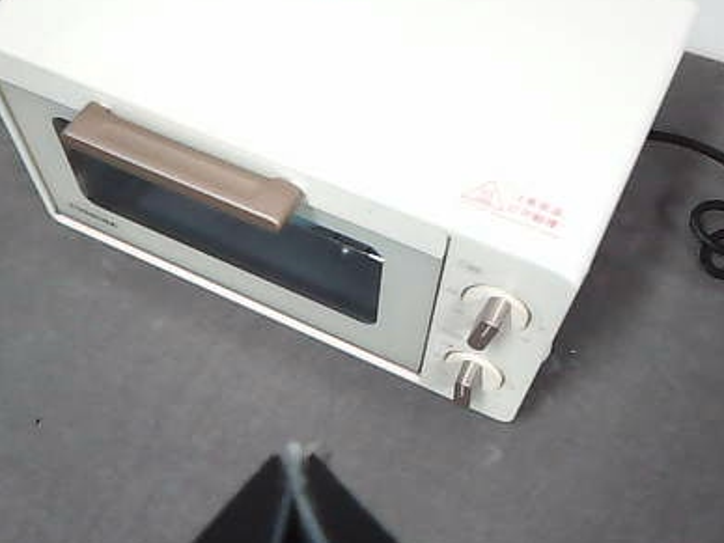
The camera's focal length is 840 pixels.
farther object (the oven at (x=338, y=129) | the spot at (x=437, y=405)): the spot at (x=437, y=405)
the spot at (x=532, y=387) depth value: 23.1 inches
farthest of the spot at (x=295, y=43) and the spot at (x=370, y=540): the spot at (x=295, y=43)
viewer distance to the spot at (x=329, y=435): 22.1 inches
